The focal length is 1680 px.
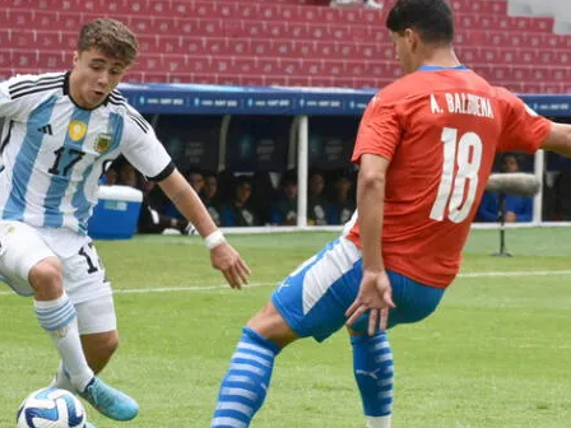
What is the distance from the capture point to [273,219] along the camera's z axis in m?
25.0

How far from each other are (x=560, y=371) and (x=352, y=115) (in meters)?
15.0

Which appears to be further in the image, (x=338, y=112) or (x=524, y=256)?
(x=338, y=112)

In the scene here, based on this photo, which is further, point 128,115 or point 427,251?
point 128,115

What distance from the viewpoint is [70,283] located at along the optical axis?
25.0ft

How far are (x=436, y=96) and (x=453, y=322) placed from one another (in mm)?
6965

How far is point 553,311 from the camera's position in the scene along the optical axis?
13.9m

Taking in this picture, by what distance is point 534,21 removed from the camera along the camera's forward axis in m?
36.4

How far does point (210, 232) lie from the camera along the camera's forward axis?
7410 mm

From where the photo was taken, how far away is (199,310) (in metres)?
13.6

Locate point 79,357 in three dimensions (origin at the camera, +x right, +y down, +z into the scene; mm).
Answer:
(-913, 636, 7444)

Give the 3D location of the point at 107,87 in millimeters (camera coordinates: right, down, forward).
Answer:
(-780, -556, 7361)

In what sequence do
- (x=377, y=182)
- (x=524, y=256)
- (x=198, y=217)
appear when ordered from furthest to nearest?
(x=524, y=256), (x=198, y=217), (x=377, y=182)

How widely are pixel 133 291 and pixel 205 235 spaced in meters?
7.72

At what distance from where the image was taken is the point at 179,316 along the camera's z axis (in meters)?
13.1

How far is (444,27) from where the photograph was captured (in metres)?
6.21

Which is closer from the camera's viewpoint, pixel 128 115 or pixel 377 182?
pixel 377 182

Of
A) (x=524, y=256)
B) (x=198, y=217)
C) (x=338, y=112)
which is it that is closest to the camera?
(x=198, y=217)

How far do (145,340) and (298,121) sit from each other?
13.3m

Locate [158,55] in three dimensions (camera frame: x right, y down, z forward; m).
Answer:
(-2.18, -2.72, 28.84)

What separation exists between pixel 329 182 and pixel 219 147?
176 centimetres

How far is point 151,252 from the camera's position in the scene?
1924cm

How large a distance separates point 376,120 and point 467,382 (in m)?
3.78
